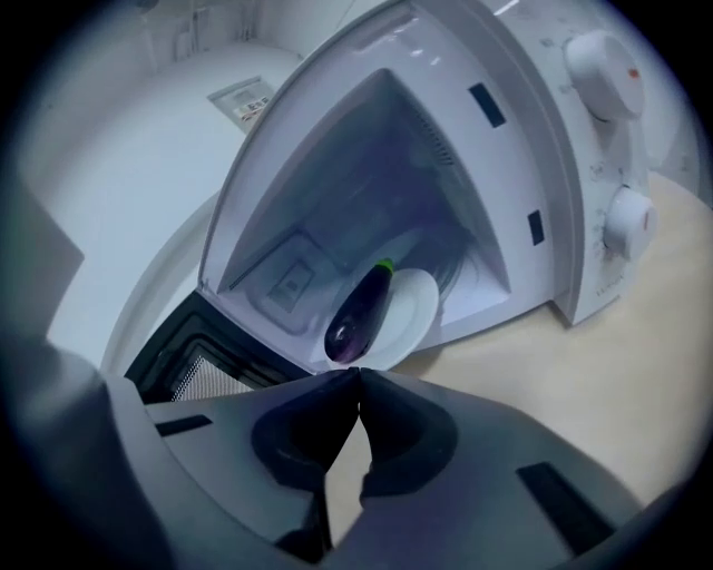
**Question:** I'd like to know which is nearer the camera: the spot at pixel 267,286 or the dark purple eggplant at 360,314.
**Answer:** That's the dark purple eggplant at 360,314.

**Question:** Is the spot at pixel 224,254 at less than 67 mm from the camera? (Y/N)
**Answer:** N.

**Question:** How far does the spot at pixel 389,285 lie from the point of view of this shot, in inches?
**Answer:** 8.1 in.

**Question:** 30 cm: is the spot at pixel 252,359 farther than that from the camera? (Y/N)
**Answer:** N.

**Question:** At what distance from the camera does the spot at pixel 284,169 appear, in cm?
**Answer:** The depth is 8.9 cm.

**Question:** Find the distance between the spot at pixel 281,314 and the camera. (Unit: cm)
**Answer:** 27.0 cm or so.

